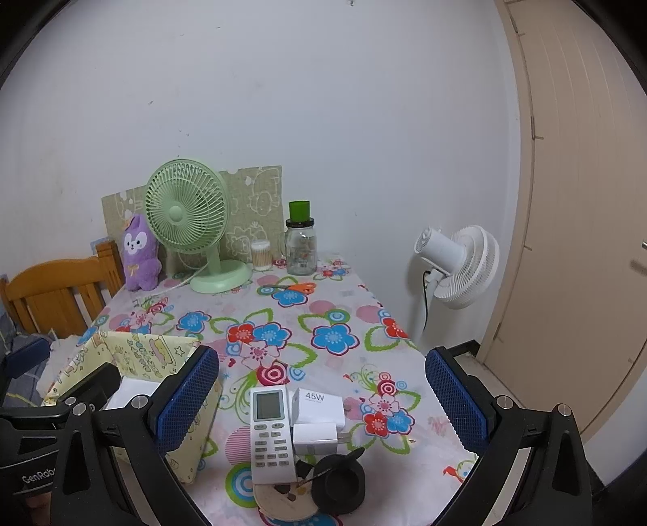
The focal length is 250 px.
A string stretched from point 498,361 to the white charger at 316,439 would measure 1334 mm.
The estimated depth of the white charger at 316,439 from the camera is 220 mm.
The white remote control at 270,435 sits 218 mm from the camera.
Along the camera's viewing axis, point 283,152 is 637 mm out.
